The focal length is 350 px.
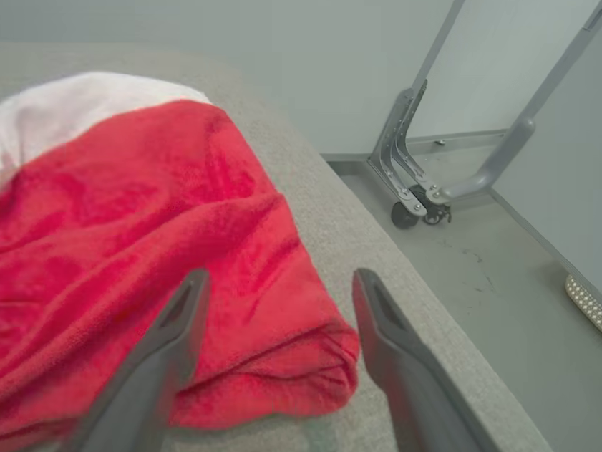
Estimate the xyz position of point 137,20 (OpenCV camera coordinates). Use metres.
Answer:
(-0.246, -0.310, 0.528)

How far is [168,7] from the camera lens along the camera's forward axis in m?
0.54

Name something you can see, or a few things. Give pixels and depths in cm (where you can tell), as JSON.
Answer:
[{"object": "garment", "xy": [100, 246], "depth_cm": 10.8}, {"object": "floor", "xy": [493, 282]}, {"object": "table", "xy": [346, 239], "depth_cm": 20.0}]

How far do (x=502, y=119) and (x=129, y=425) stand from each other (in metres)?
1.25

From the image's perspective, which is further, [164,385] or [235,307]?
[235,307]

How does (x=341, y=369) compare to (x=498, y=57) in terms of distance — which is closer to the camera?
(x=341, y=369)

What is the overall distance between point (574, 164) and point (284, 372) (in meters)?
0.86

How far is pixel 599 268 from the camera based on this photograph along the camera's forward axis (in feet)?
2.34

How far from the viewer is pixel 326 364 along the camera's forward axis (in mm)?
122

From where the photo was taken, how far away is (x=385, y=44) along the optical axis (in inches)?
28.50

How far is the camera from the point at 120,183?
0.12 meters

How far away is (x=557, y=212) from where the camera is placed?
78.3 cm

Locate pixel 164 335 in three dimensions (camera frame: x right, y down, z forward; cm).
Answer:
(-3.1, 2.5, 7.7)

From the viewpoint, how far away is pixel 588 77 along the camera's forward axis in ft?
2.34

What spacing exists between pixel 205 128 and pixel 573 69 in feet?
2.81

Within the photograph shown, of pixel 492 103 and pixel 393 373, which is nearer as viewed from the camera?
pixel 393 373

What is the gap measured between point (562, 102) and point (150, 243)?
90.4 centimetres

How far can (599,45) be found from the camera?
27.29 inches
